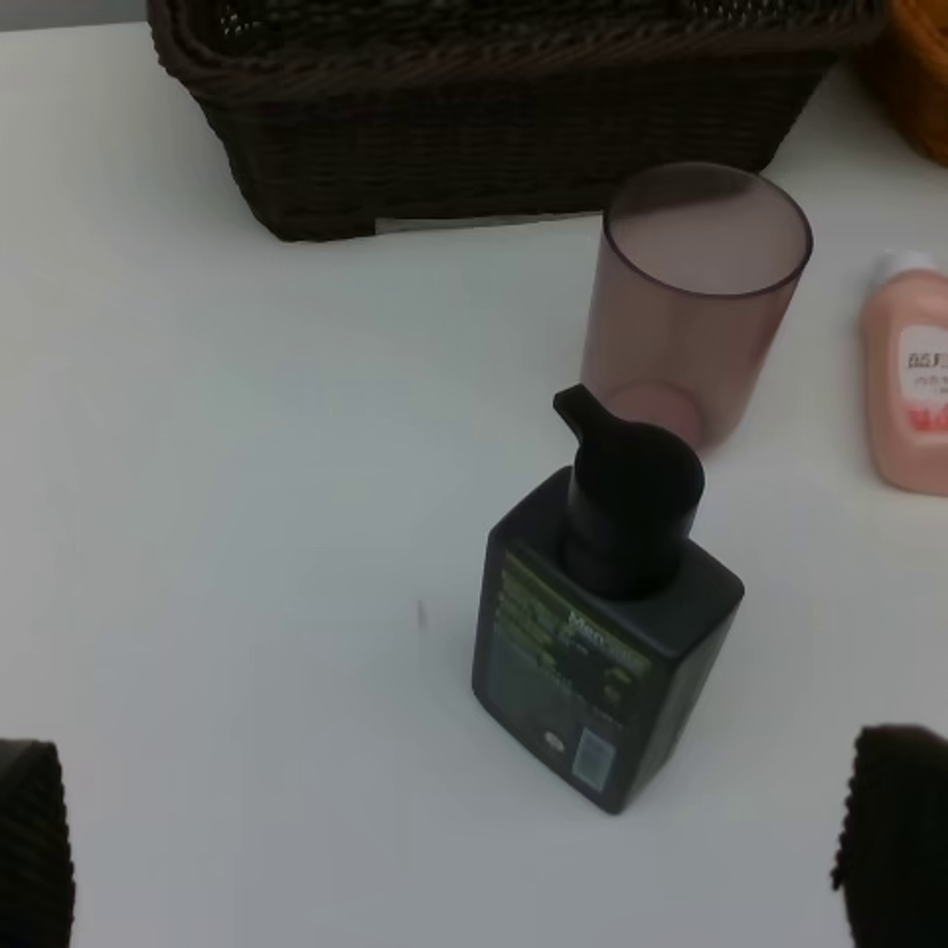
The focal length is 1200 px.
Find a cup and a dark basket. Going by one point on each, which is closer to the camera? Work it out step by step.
Cup: at (698, 299), depth ≈ 40.6 cm
Dark basket: at (510, 119), depth ≈ 51.3 cm
Comparison: 40.6 < 51.3
Closer to the camera: cup
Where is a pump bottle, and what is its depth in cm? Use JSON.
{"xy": [599, 632], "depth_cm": 32.2}
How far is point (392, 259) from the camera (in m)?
0.567
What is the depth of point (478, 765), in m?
0.409
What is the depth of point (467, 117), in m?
0.508
